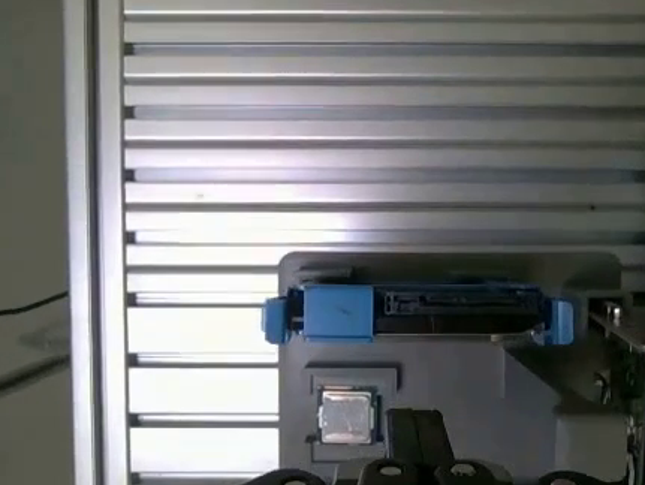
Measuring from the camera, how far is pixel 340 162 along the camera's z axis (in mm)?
377

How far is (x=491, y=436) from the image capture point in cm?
36.3

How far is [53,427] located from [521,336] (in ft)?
4.105

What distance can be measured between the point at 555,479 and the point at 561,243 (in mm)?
282

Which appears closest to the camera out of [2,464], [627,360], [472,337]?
[472,337]

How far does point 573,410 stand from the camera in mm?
231

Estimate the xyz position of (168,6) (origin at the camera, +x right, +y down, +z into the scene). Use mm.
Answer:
(-96, -148, 385)

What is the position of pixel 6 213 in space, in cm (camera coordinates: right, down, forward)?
(-64.2, -5.8, 126.0)

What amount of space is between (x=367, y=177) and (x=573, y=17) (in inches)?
6.47

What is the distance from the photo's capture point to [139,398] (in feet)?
1.280

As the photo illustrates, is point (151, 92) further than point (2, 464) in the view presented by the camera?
No

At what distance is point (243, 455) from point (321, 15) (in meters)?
0.286

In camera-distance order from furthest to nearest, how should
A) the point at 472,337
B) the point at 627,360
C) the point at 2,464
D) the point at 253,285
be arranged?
the point at 2,464
the point at 253,285
the point at 627,360
the point at 472,337

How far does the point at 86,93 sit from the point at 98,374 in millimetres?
179

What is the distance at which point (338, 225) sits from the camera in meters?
0.378

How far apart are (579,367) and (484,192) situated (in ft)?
0.410

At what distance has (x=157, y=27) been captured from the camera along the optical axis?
38.6 centimetres

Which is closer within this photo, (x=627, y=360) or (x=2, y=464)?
(x=627, y=360)

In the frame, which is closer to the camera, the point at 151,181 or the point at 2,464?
the point at 151,181

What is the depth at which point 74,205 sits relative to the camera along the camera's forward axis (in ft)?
1.273

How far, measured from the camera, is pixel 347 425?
360mm

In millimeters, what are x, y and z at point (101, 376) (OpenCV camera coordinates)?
(-144, 88, 395)

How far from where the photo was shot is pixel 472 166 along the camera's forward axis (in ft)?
1.216
